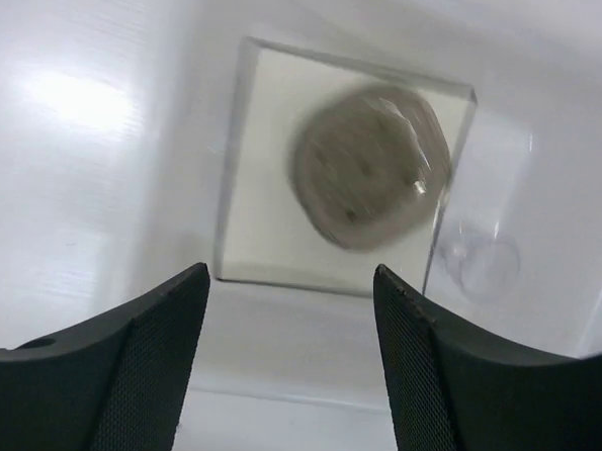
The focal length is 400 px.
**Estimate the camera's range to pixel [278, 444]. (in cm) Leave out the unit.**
45.0

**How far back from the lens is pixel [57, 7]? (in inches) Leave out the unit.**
12.7

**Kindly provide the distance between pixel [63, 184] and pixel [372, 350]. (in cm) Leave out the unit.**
35.4

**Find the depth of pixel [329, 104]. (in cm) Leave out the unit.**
35.7

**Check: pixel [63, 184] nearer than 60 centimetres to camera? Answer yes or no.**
Yes

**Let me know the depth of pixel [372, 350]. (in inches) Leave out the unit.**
17.5

